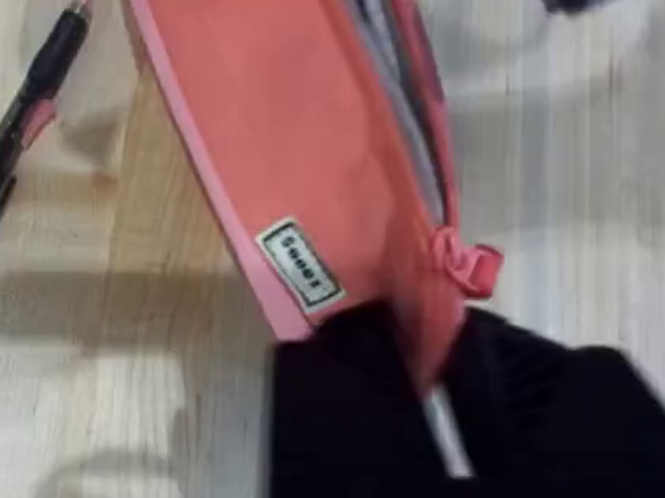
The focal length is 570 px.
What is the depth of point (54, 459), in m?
0.224
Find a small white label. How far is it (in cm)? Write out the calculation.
Position in the image: (307, 277)
Edge pixels: (272, 226), (326, 305)
Apparent size = sqrt((326 - 272)^2 + (305 - 226)^2) = 96 px
Actual size ≈ 3.3 cm
Depth = focal length * actual size / apparent size = 570 * 3.3 / 96 = 19.6 cm
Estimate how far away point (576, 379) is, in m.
0.152
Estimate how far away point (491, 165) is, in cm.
28.4
